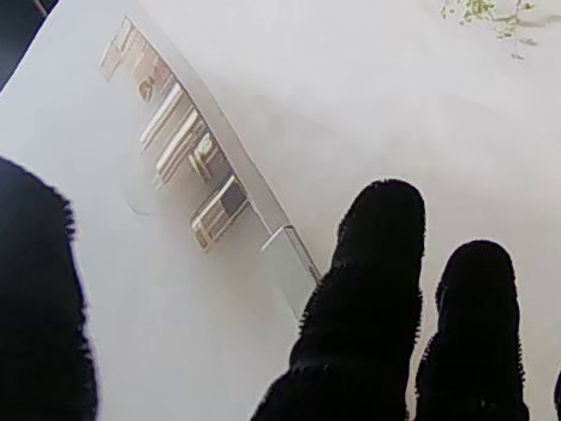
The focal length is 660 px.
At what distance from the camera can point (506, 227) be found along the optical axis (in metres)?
0.710

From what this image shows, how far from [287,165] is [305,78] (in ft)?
0.411

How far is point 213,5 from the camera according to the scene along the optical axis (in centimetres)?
108.4

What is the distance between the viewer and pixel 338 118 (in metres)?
0.888

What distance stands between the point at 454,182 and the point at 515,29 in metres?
0.194

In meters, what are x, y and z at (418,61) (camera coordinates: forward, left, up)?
(0.806, -0.176, 0.189)

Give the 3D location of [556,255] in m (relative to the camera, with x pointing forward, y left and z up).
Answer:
(0.668, -0.297, -0.050)

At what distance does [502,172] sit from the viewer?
0.716 metres

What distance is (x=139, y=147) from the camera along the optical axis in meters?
1.179

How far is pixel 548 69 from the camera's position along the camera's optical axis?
0.684m

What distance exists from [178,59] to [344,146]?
394mm

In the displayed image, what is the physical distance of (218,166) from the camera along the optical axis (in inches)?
41.01

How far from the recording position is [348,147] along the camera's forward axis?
34.30 inches

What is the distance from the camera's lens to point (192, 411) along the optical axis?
40.71 inches

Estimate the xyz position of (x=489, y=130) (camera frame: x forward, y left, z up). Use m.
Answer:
(0.731, -0.244, 0.093)
